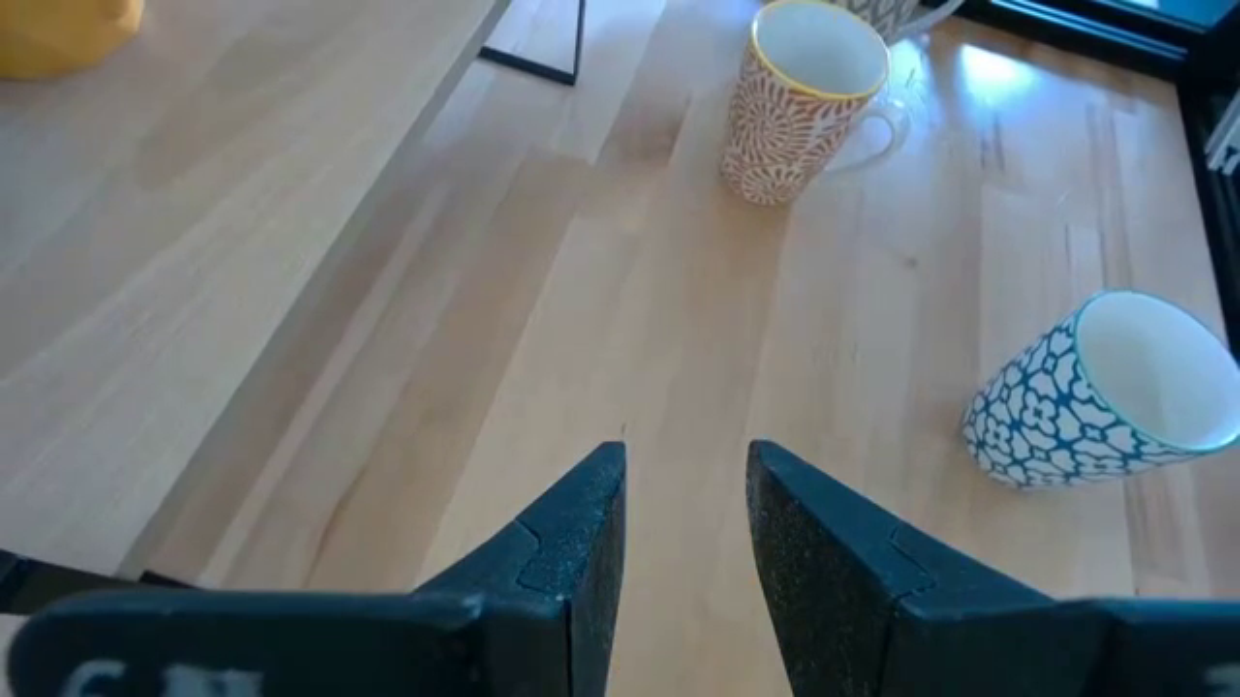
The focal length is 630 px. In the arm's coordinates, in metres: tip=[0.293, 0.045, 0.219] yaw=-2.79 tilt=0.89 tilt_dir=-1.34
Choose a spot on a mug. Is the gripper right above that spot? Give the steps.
Mug: pixel (1109, 405)
Spot straight below the gripper: (577, 632)
Gap right in the picture ≈ 0.227 m
Gap up in the picture ≈ 0.084 m
Picture right, in the arm's axes = (cos(yaw), sin(yaw)) = (cos(-2.79), sin(-2.79)) = (-0.939, -0.344)
Picture up, in the arm's axes = (-sin(yaw), cos(yaw)) = (0.344, -0.939)
Move = gap right * picture right + gap up * picture up = 0.227 * (-0.939, -0.344) + 0.084 * (0.344, -0.939) = (-0.184, -0.157) m
Goal = tip + move = (0.293, 0.045) + (-0.184, -0.157) = (0.109, -0.112) m
Length of the move = sqrt((-0.184)^2 + (-0.157)^2) = 0.242 m
Lined up (within 0.02 m)? 0.242 >= 0.02, so no
